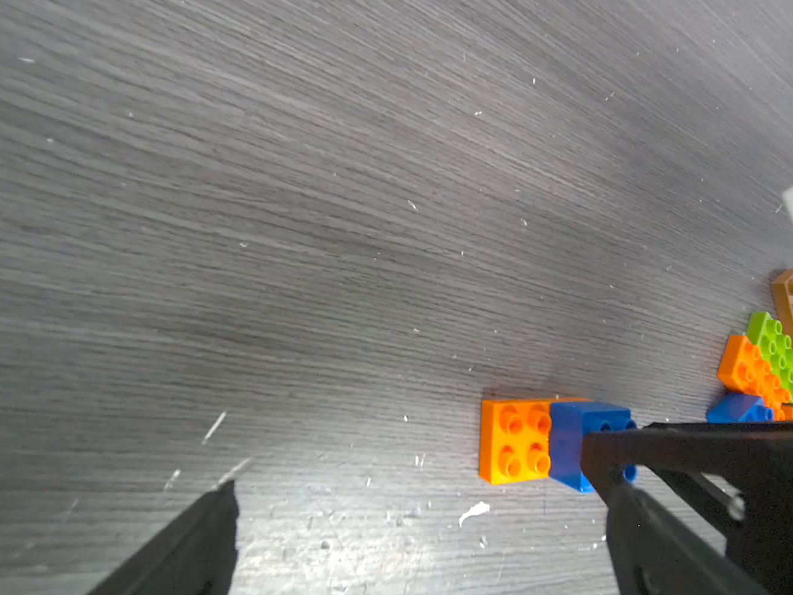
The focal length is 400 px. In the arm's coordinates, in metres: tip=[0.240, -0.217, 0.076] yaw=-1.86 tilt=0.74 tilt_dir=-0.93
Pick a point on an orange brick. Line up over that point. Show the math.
Orange brick: pixel (515, 422)
Going straight down, the gripper lands at: (330, 450)
Gap right in the image: about 0.079 m
Gap up in the image: about 0.004 m
Image right, in the arm's axes = (cos(yaw), sin(yaw)) = (cos(-1.86), sin(-1.86)) = (-0.285, -0.958)
Image up, in the arm's axes = (-sin(yaw), cos(yaw)) = (0.958, -0.285)
Move = gap right * image right + gap up * image up = 0.079 * (-0.285, -0.958) + 0.004 * (0.958, -0.285) = (-0.019, -0.077) m
Goal = tip + move = (0.240, -0.217) + (-0.019, -0.077) = (0.221, -0.294) m
Length of the move = sqrt((-0.019)^2 + (-0.077)^2) = 0.079 m
Lined up before the move (within 0.02 m)? 0.079 >= 0.02, so no
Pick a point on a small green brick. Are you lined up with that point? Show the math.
Small green brick: pixel (763, 332)
Going straight down, the gripper lands at: (330, 450)
Gap right in the image: about 0.308 m
Gap up in the image: about 0.041 m
Image right, in the arm's axes = (cos(yaw), sin(yaw)) = (cos(-1.86), sin(-1.86)) = (-0.285, -0.958)
Image up, in the arm's axes = (-sin(yaw), cos(yaw)) = (0.958, -0.285)
Move = gap right * image right + gap up * image up = 0.308 * (-0.285, -0.958) + 0.041 * (0.958, -0.285) = (-0.049, -0.307) m
Goal = tip + move = (0.240, -0.217) + (-0.049, -0.307) = (0.191, -0.524) m
Length of the move = sqrt((-0.049)^2 + (-0.307)^2) = 0.311 m
Lined up (within 0.02 m)? 0.311 >= 0.02, so no
